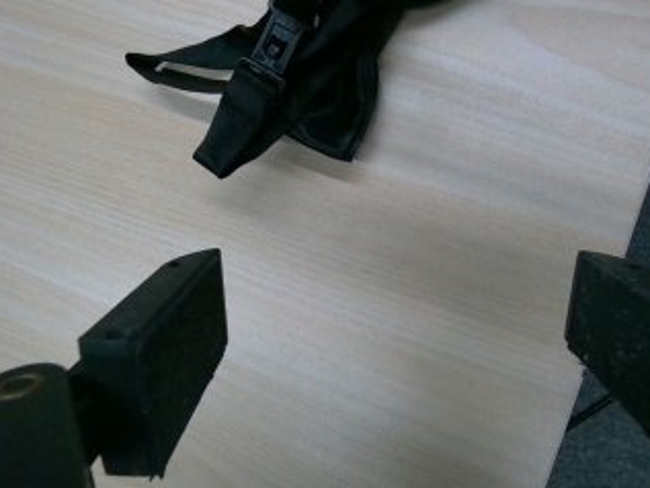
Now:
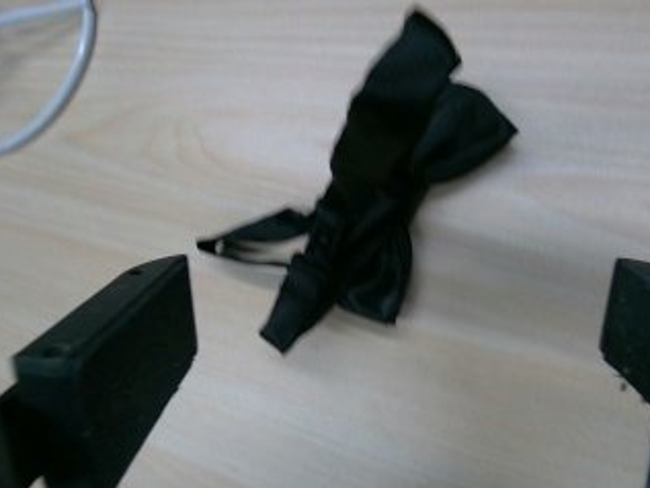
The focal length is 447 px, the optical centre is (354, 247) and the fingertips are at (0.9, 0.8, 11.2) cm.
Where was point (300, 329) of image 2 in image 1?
[242, 154]
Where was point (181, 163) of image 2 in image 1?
out of view
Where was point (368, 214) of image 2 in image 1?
[331, 21]
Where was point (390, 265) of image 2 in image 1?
[352, 92]
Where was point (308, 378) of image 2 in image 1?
[249, 222]
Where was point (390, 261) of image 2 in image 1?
[352, 88]
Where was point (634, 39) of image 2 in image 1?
out of view
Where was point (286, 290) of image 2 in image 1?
[225, 103]
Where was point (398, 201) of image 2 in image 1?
[368, 10]
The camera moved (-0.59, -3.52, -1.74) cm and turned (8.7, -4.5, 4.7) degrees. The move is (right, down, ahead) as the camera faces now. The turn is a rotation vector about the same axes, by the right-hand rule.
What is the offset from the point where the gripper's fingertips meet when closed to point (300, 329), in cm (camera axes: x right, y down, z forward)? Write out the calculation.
Match in image 1: (242, 154)
Lens distortion: small
Without the rotation = (242, 154) rotated by (-8.7, 4.5, -4.7) degrees = (276, 232)
Shift in y = 232 - 329 = -97 px
Pixels from centre = 232 - 247 = -15 px
Depth = (focal length * move down - pixels from centre * move ahead) / shift = (447 * (-3.52) - (-15) * (-1.74)) / (-97) = (-1573.44 - 26.1) / (-97) = -1599.54 / (-97) = 16.5 cm
Right of the camera = (x - centre x) * depth / focal length = (300 - 354) * 16.5 / 447 = -2.0 cm
Down from the camera = (y - centre y) * depth / focal length = (329 - 247) * 16.5 / 447 = 3.0 cm
Offset = (right, down, depth) - fingertips = (-2.0, 3.0, 16.5) - (0.9, 0.8, 11.2) = (-2.9, 2.2, 5.3) cm
Between the fingers? no
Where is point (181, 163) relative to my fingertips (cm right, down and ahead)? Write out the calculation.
Match in image 1: out of view, so can't triangulate
Estimated depth: about 22.3 cm
Right of the camera = (x - centre x) * depth / focal length = (181 - 354) * 22.3 / 447 = -8.6 cm
Down from the camera = (y - centre y) * depth / focal length = (163 - 247) * 22.3 / 447 = -4.2 cm
Offset = (right, down, depth) - fingertips = (-8.6, -4.2, 22.3) - (0.9, 0.8, 11.2) = (-9.5, -5.0, 11.1) cm
Between the fingers? no
